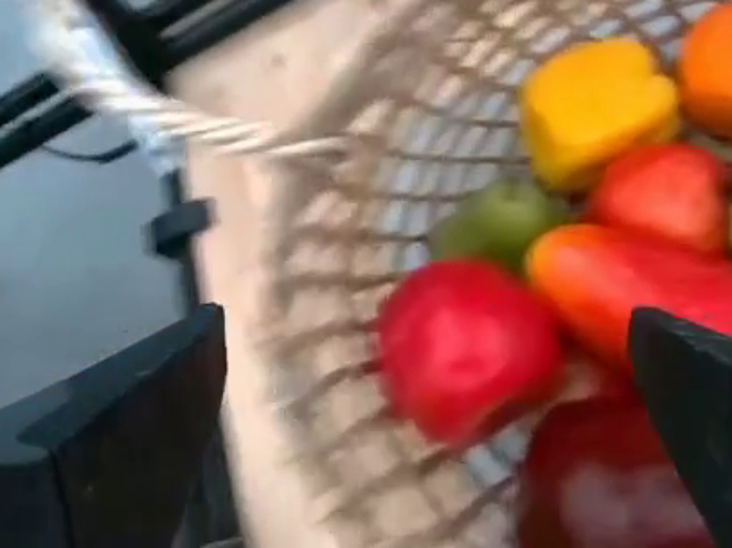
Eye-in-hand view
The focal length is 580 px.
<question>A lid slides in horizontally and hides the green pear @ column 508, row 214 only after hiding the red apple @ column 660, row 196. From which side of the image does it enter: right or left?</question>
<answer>right</answer>
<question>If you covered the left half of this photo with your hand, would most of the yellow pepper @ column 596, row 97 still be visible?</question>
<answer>yes</answer>
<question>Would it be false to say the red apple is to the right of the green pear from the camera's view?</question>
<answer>no</answer>
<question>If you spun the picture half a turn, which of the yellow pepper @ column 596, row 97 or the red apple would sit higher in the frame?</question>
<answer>the red apple</answer>
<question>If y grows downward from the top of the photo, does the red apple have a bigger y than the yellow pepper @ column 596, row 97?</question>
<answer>yes</answer>
